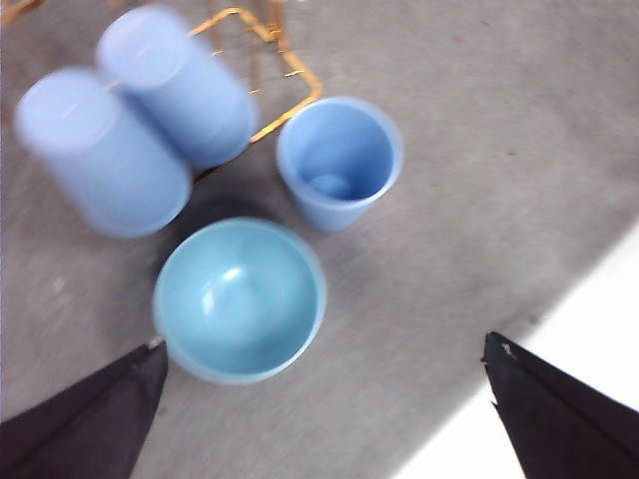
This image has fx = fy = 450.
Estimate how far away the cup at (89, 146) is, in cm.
29.1
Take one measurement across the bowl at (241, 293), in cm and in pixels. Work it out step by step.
Actual span ≈ 11.9 cm
Opposite edges: (202, 228), (277, 372)
Span in pixels = sqrt((277 - 202)^2 + (372 - 228)^2) = 162 px
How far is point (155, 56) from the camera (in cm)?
27.5
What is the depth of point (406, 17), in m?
0.477
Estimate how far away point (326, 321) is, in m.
0.385
